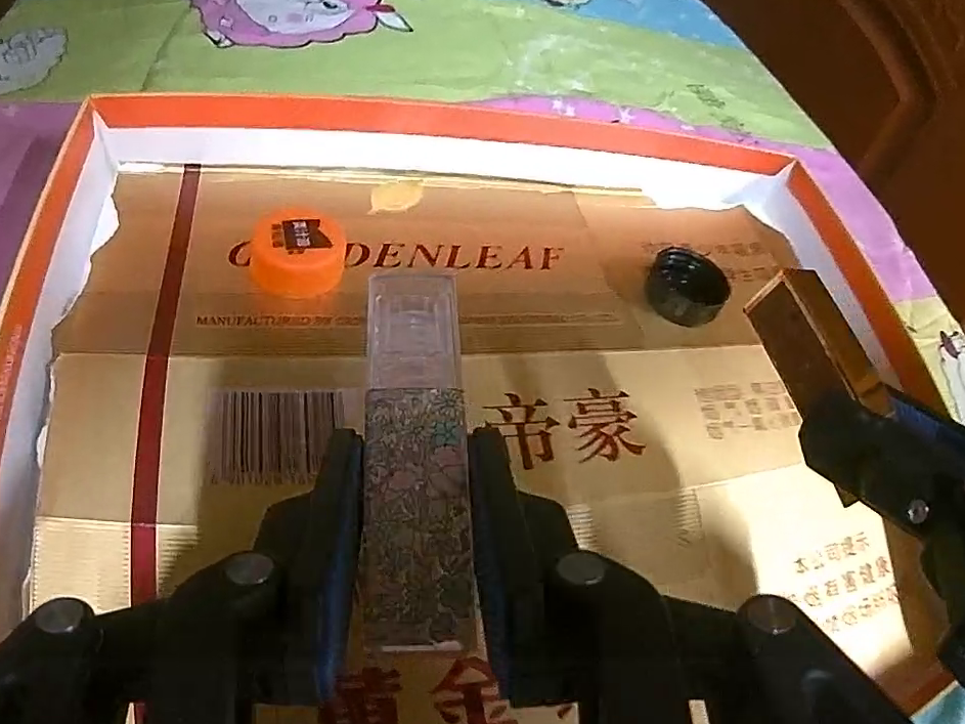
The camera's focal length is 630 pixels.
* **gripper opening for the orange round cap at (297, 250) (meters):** 0.028
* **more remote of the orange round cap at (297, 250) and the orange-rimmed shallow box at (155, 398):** orange round cap
